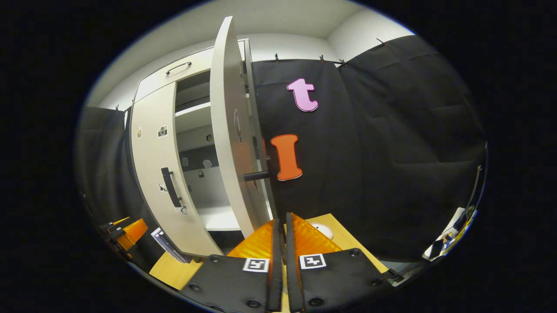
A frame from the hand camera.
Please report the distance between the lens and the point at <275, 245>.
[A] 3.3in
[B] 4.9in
A

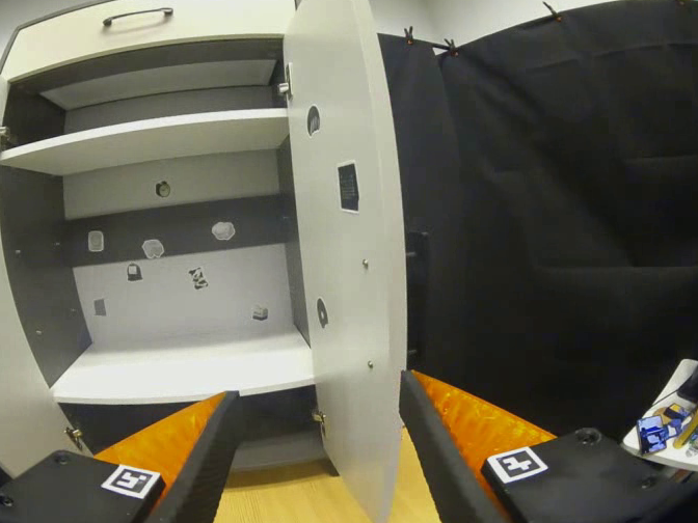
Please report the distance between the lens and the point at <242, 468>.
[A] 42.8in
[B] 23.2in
B

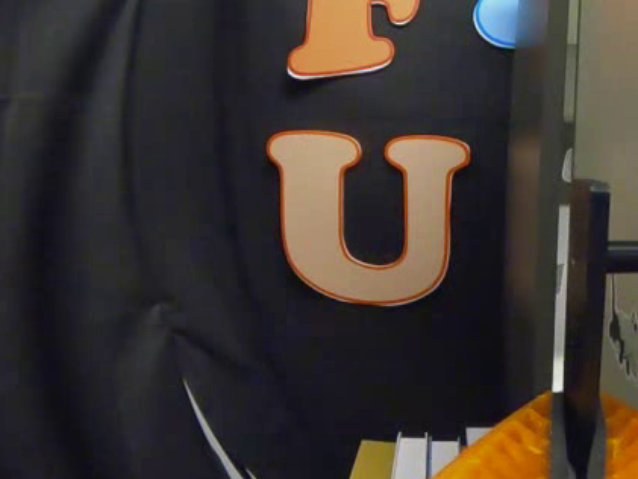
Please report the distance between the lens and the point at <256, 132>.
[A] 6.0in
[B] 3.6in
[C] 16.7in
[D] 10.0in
C

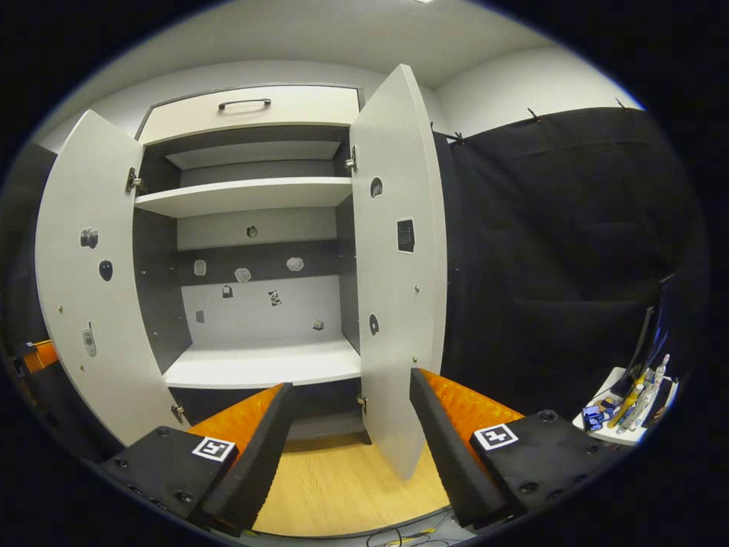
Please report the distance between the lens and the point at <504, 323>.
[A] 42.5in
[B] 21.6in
A

